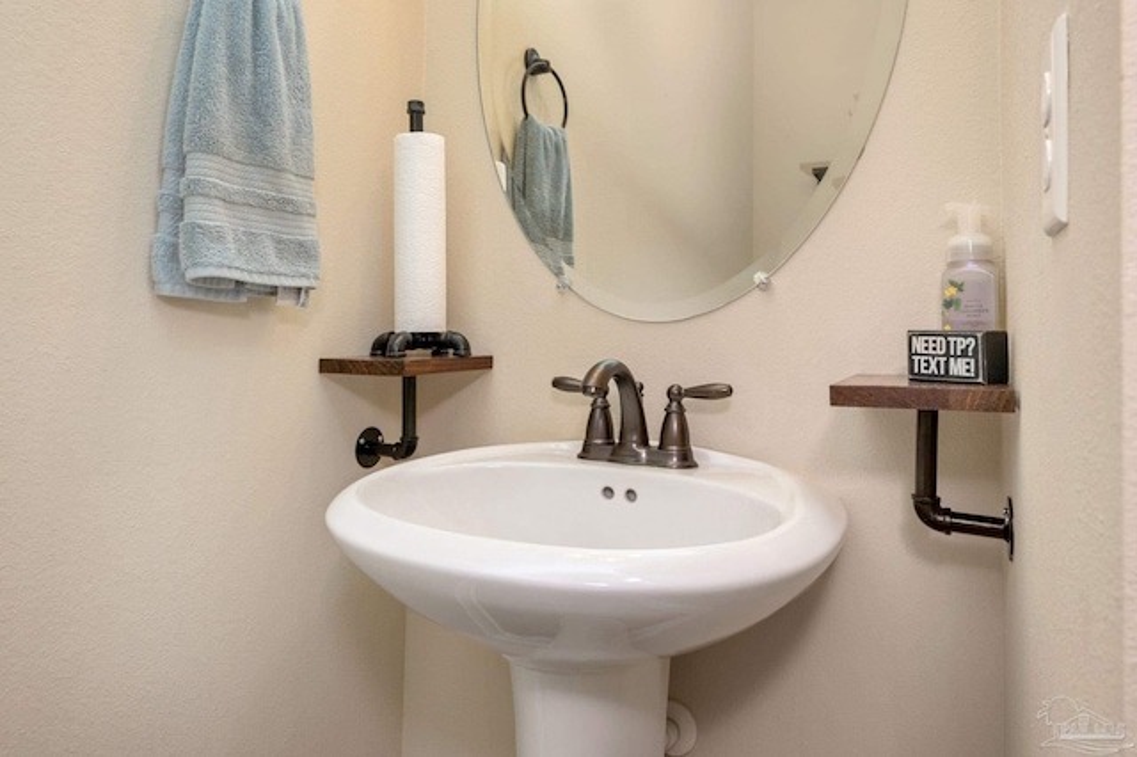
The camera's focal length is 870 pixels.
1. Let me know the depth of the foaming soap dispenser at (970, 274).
The foaming soap dispenser at (970, 274) appears at a camera distance of 114.2 centimetres.
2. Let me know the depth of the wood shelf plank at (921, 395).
The wood shelf plank at (921, 395) appears at a camera distance of 105.9 centimetres.
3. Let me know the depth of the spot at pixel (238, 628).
The spot at pixel (238, 628) appears at a camera distance of 126.3 centimetres.
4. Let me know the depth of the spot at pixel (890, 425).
The spot at pixel (890, 425) appears at a camera distance of 125.4 centimetres.
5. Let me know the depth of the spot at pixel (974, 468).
The spot at pixel (974, 468) appears at a camera distance of 120.6 centimetres.
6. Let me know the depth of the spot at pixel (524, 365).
The spot at pixel (524, 365) appears at a camera distance of 151.5 centimetres.
